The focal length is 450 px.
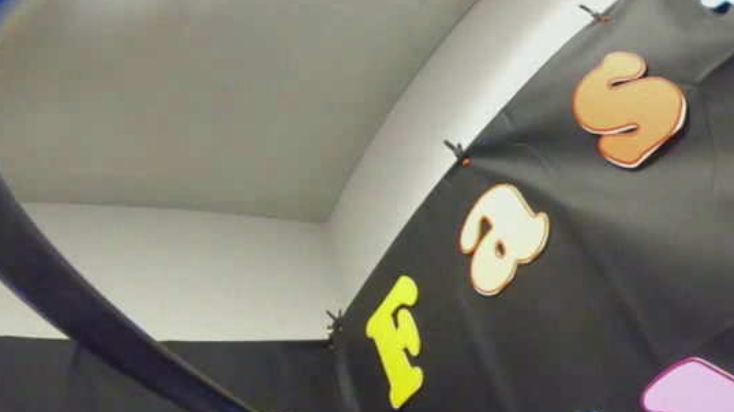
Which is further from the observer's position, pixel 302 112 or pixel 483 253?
pixel 302 112

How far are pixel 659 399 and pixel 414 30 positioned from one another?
200.2 cm

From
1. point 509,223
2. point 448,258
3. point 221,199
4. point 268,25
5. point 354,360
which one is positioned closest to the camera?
point 509,223

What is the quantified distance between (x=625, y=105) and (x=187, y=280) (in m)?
2.138

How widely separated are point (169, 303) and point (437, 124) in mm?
1563

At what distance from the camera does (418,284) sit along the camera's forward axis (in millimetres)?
1049

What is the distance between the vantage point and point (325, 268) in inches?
96.76

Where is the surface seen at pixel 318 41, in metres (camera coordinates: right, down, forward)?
(-0.296, -0.874, 1.955)

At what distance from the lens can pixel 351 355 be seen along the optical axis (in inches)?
51.16

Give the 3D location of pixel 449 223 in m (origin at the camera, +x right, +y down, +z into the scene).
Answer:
(0.191, 0.045, 1.004)

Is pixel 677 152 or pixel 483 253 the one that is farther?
pixel 483 253

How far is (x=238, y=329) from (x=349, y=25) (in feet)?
5.349

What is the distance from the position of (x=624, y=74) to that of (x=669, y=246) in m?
0.389

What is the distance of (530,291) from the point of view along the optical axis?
0.706 metres

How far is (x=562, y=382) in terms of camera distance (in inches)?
22.63

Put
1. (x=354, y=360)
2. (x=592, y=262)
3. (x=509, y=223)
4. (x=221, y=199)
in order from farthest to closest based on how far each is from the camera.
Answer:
1. (x=221, y=199)
2. (x=354, y=360)
3. (x=509, y=223)
4. (x=592, y=262)

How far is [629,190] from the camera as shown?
0.581 metres

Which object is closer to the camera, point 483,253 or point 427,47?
point 483,253

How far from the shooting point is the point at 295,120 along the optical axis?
226.4 cm

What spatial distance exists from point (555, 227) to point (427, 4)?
162.8 cm

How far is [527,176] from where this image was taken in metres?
0.810

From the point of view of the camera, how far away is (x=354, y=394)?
123.3 centimetres

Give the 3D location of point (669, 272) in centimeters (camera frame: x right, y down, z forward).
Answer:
(39.7, 8.7, 47.3)
